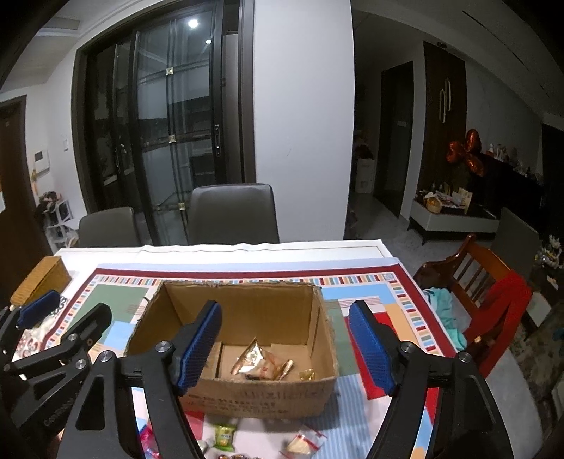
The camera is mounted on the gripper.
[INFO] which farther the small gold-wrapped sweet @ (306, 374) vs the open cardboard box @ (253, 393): small gold-wrapped sweet
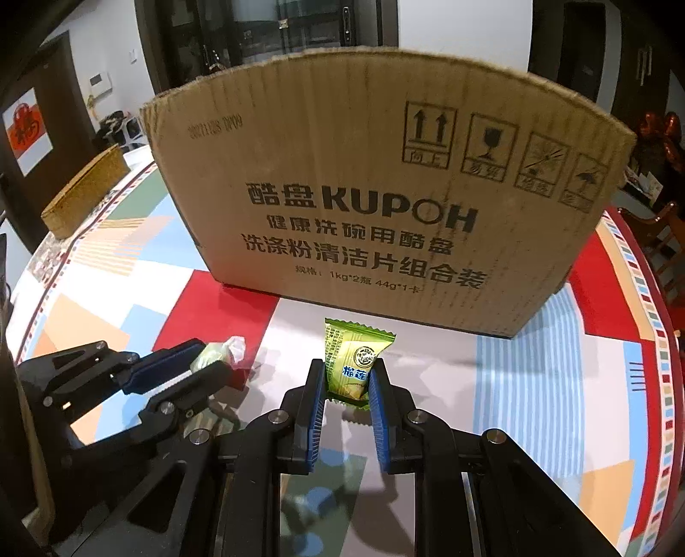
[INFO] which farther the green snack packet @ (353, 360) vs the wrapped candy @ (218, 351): wrapped candy
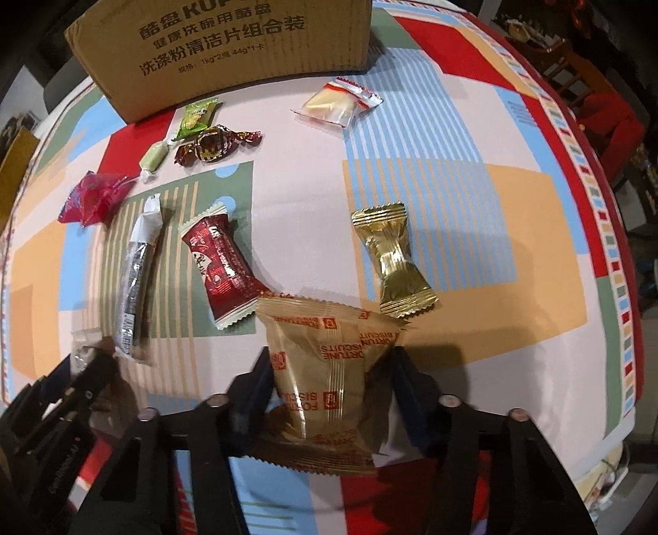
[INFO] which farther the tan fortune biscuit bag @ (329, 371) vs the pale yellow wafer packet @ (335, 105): pale yellow wafer packet
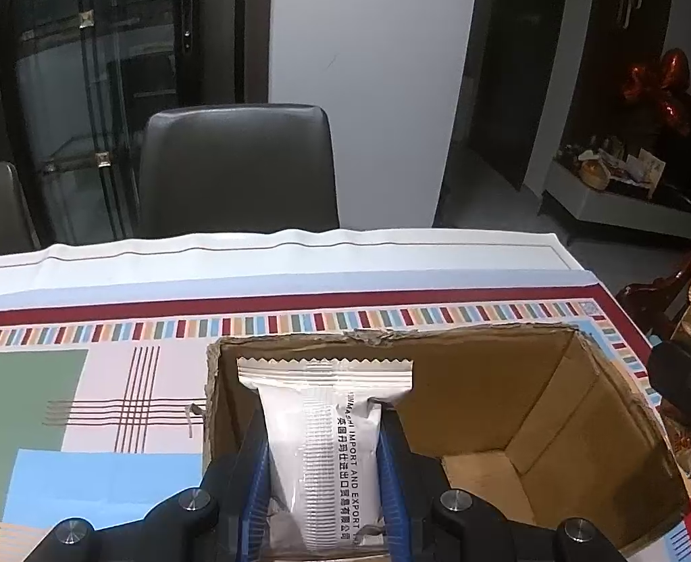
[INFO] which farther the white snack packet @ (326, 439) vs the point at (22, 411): point at (22, 411)
